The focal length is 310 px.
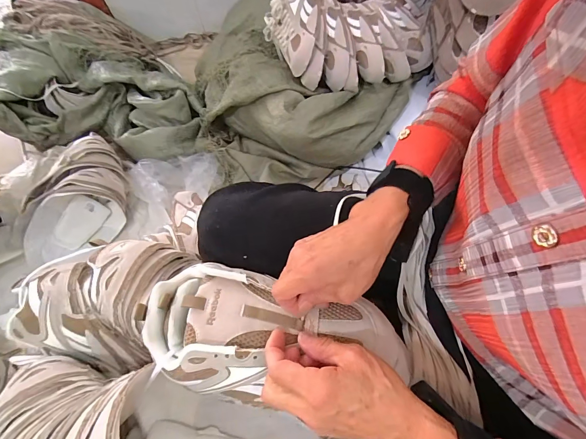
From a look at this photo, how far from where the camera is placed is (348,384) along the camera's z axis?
0.761 ft

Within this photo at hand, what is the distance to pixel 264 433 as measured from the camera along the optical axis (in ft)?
1.137

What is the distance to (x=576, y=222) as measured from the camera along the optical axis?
15.9 cm

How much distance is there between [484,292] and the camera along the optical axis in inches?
8.56

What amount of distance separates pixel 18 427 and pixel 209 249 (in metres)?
0.285

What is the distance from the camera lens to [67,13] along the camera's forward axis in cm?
101.5

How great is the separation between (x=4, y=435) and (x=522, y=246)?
1.707 feet

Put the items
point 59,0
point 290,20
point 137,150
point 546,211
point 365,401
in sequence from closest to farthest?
point 546,211
point 365,401
point 290,20
point 137,150
point 59,0

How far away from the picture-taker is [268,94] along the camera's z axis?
0.770 m

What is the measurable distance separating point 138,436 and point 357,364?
266 millimetres

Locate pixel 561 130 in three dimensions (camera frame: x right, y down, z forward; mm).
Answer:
(141, -46, 162)

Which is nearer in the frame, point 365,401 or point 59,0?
point 365,401

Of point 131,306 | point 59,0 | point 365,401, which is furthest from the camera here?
point 59,0

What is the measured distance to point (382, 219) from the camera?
0.261m

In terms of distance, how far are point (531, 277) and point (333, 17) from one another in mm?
759

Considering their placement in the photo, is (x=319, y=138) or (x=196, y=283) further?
(x=319, y=138)

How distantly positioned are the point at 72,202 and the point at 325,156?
66.9 centimetres

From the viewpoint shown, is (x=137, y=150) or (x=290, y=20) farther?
(x=137, y=150)

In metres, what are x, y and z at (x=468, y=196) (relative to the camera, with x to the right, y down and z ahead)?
(0.130, -0.017, 0.230)

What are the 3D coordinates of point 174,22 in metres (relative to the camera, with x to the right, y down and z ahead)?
(-0.457, -0.762, 1.199)

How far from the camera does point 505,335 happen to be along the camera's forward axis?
0.201 metres

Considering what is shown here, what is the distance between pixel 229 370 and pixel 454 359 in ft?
0.741

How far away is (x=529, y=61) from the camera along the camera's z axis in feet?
0.585
